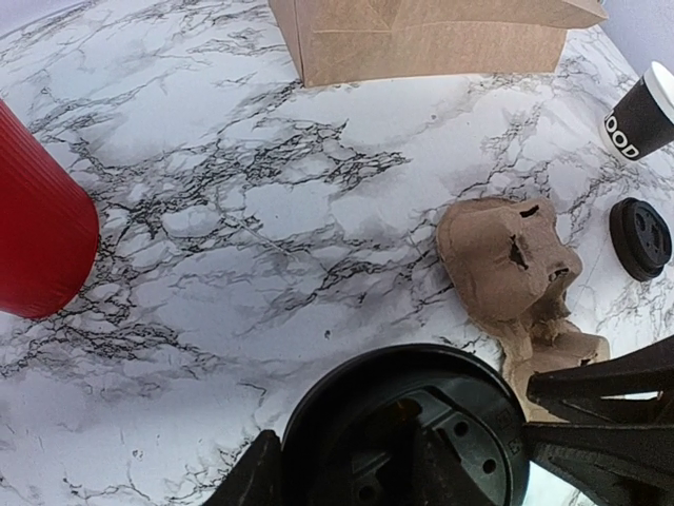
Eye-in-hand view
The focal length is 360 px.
Input: Work out how far the surface at (358, 215) is from the surface at (331, 46).
Output: roughly 12.9 cm
Input: Give me the range from the camera to the surface at (507, 408).
Output: I'd estimate 10.8 cm.
Input: Can you tell how far the surface at (77, 273) is from the camera?
Output: Roughly 18.4 cm from the viewpoint.
